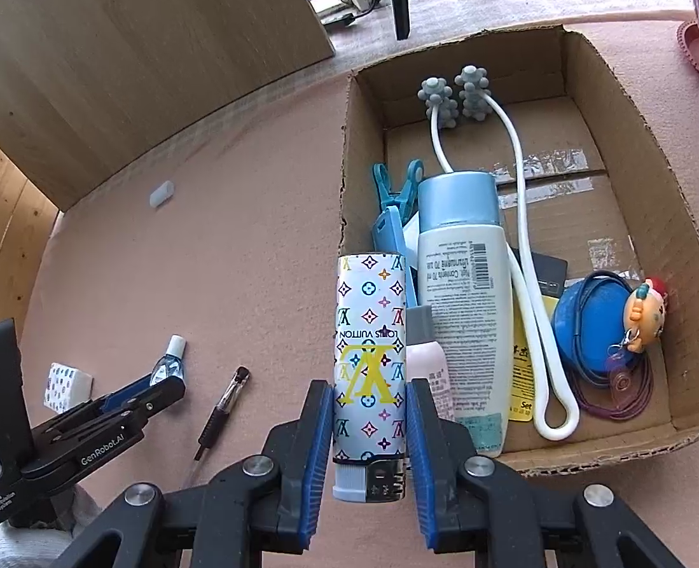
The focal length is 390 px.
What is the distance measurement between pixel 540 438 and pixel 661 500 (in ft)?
0.274

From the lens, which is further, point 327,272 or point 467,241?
point 327,272

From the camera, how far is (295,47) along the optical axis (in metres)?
0.382

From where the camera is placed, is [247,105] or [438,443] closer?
[438,443]

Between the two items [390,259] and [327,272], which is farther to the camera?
[327,272]

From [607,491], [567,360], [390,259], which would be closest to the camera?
[607,491]

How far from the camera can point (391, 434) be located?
0.110 m

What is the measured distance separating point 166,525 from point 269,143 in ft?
1.161

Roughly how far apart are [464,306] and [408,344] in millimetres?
32

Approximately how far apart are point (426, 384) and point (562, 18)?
38.8 centimetres

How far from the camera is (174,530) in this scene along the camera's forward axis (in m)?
0.062

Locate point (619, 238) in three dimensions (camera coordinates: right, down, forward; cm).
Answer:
(16.0, -2.8, 19.2)

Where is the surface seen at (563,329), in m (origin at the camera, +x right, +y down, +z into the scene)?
(0.103, 0.022, 0.168)

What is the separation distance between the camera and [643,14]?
0.247 m

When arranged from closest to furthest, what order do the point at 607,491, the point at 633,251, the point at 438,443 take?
the point at 607,491
the point at 438,443
the point at 633,251

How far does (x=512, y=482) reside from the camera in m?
0.069

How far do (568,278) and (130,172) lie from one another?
55.5 centimetres

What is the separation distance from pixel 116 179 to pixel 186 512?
579 millimetres

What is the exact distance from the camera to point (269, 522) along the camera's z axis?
0.215ft

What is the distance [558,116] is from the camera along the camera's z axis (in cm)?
23.8

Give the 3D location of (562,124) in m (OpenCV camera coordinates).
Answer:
(0.151, -0.115, 0.234)

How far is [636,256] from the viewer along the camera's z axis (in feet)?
0.602

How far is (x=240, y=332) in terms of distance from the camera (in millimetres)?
283
